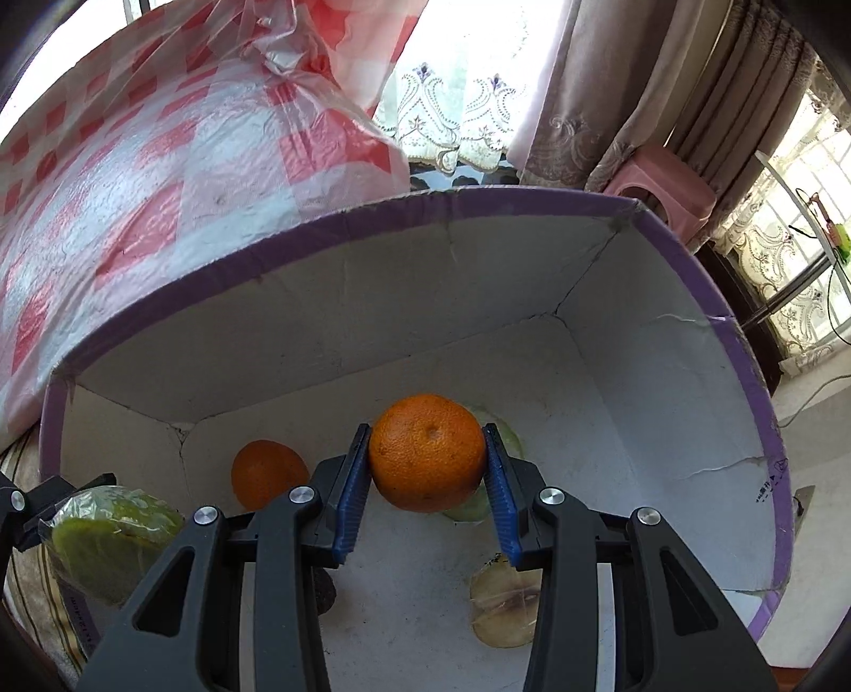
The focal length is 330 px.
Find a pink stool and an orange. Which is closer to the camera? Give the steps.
Pink stool: pixel (654, 169), depth ~ 60.6 cm
Orange: pixel (426, 443), depth ~ 9.5 cm
Compare the depths: 9.5 < 60.6
Answer: orange
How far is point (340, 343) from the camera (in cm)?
16.8
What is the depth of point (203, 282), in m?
0.10
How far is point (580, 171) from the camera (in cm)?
79.1
